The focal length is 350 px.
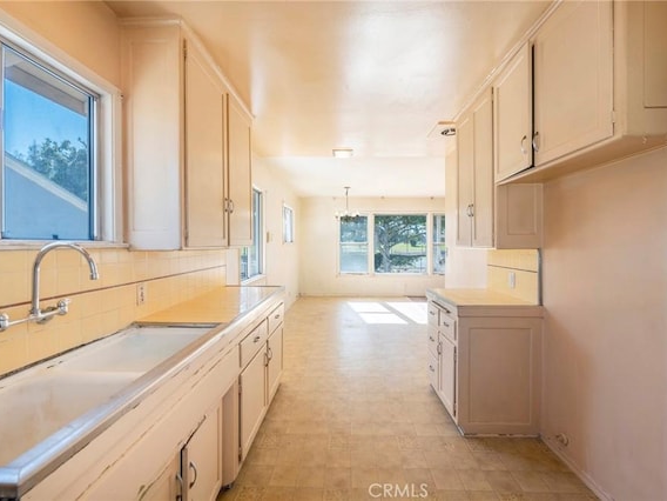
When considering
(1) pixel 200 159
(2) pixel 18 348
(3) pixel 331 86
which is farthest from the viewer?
(3) pixel 331 86

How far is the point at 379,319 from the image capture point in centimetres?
625

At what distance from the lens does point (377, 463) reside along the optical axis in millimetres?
2194

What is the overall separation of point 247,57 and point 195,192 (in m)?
0.90

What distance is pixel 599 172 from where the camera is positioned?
1880 mm

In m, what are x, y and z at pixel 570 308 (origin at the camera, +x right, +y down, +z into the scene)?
(1.43, 0.35, 2.12)

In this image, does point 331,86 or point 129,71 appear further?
point 331,86

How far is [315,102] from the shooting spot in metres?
2.75

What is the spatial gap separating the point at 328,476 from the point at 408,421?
0.86 metres

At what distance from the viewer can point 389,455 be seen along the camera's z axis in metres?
2.27

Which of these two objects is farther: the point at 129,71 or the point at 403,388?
the point at 403,388

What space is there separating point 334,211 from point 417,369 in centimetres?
576

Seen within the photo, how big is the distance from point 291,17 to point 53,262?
5.17 feet

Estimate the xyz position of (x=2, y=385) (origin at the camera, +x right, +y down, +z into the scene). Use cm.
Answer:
(-107, 43, 113)

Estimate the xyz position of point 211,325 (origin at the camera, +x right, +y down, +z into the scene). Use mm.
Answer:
(-645, 395, 1850)

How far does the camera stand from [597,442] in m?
1.90

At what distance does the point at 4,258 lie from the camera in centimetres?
119

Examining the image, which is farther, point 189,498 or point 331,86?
point 331,86

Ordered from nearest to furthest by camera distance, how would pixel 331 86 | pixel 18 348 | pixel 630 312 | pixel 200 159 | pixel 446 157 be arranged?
pixel 18 348
pixel 630 312
pixel 200 159
pixel 331 86
pixel 446 157

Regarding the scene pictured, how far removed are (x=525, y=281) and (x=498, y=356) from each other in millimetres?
609

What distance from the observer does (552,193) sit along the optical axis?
2291mm

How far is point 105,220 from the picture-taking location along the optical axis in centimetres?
176

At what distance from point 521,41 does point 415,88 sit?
2.37 ft
